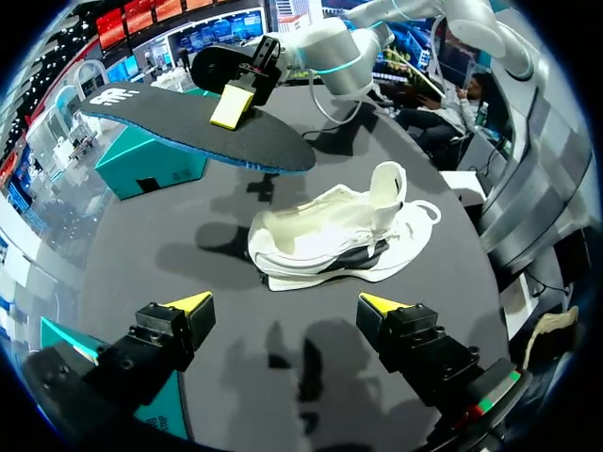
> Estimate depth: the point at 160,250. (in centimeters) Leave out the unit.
32.7
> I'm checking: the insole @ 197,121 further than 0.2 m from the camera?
no
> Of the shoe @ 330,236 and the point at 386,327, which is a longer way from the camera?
shoe @ 330,236
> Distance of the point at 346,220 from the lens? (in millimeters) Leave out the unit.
272
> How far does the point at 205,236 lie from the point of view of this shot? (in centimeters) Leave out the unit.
34.0
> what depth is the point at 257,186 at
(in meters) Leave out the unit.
0.403
